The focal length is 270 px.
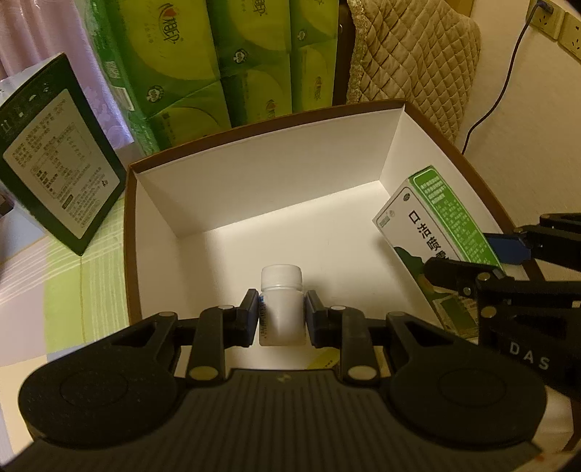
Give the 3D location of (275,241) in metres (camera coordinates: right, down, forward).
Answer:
(-0.008, 0.009, 0.257)

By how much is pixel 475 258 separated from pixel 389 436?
132 mm

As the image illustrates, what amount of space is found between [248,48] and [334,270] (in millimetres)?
209

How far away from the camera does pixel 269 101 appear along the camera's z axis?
249mm

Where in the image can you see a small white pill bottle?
(281, 303)

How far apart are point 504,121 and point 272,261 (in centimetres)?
60.7

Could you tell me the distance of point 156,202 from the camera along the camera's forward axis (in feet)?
0.624

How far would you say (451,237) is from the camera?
135mm

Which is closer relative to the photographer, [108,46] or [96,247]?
[108,46]

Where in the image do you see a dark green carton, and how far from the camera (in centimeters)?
(62, 182), 19.5 centimeters

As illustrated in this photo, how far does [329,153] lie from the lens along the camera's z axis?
8.90 inches

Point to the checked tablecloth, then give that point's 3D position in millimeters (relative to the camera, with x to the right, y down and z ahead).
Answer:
(73, 291), at (-233, 65, 228)

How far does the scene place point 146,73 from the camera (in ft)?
0.470

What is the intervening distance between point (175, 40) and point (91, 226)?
0.223 metres

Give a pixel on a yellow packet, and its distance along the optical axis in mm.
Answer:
(323, 359), 204 mm

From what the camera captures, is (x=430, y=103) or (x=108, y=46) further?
(x=430, y=103)

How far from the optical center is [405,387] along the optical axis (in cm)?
5.1

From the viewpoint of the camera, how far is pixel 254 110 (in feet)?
0.796

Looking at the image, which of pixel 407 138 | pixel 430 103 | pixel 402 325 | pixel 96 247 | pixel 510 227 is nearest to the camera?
pixel 402 325

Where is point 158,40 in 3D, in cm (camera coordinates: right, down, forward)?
(-8.3, -12.7, 13.1)

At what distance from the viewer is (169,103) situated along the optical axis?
6.83 inches

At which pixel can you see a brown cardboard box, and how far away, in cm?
(254, 189), 22.8 cm

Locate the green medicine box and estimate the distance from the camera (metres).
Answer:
(432, 225), 0.144 metres
